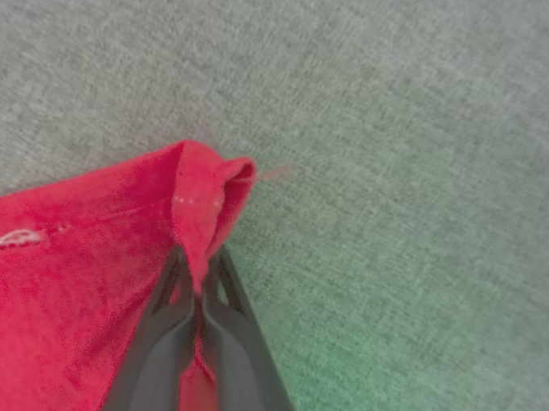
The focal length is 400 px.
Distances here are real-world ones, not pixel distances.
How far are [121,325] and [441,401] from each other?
0.089 metres

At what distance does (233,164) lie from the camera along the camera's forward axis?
99 mm

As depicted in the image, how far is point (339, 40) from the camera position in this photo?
0.105m

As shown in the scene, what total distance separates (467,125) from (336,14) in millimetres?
45

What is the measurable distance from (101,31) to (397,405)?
0.126 meters

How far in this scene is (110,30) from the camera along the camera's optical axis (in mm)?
91

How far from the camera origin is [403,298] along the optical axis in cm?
11.4

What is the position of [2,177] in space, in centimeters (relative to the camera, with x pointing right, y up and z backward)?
(-6.7, 0.7, -8.8)

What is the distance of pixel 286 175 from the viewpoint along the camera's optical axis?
0.342 feet

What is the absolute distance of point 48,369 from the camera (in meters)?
0.092

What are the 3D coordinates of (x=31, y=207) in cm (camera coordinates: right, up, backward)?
(-5.9, -0.1, -8.8)

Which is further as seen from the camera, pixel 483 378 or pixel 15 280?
pixel 483 378

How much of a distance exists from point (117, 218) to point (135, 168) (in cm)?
1.3

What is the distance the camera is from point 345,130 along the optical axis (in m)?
0.107

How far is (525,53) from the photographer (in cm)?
11.8

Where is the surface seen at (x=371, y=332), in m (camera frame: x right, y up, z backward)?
(0.025, -0.033, -0.113)

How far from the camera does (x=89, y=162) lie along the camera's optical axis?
0.092m

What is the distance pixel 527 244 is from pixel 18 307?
135mm

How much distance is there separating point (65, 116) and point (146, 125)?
21 mm
